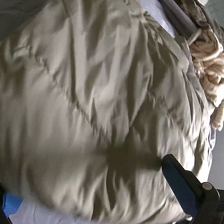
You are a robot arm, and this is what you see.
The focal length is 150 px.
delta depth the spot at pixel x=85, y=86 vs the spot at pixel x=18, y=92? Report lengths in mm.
Approximately 27 mm
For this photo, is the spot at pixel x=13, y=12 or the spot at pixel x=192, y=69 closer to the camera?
The spot at pixel x=13, y=12
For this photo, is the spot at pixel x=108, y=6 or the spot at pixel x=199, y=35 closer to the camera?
The spot at pixel x=108, y=6
